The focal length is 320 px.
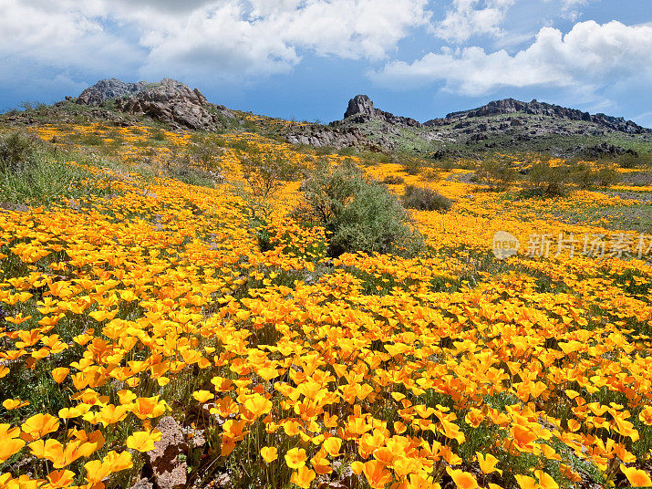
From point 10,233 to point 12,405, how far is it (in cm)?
470

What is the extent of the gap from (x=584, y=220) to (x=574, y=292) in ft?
40.5

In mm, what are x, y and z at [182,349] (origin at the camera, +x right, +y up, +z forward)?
(-1035, -760, 2330)

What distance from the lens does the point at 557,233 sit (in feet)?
41.0

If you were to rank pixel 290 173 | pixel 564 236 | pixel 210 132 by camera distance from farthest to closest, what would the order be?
pixel 210 132 → pixel 290 173 → pixel 564 236

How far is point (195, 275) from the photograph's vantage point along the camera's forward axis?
13.0 feet

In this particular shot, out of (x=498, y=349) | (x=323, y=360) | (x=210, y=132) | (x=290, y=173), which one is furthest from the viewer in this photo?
(x=210, y=132)

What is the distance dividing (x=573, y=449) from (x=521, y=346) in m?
0.86

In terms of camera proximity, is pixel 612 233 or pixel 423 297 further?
pixel 612 233

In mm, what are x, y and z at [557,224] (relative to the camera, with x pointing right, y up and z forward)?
(10555, 898, 14475)

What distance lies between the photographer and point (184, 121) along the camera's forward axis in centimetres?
5182

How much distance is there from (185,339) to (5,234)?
11.8 ft

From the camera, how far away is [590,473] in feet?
7.22

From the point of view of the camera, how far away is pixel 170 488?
6.23 ft

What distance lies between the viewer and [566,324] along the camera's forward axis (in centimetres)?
397

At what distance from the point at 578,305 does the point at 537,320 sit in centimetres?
200

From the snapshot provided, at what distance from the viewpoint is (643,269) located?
7.39 metres

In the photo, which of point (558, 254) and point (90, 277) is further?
point (558, 254)

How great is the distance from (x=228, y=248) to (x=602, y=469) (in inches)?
249

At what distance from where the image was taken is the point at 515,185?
28843 mm

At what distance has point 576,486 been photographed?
7.15 ft

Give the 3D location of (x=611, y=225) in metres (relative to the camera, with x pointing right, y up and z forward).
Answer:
(12.85, 0.85, 14.27)

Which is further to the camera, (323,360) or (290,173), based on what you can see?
(290,173)
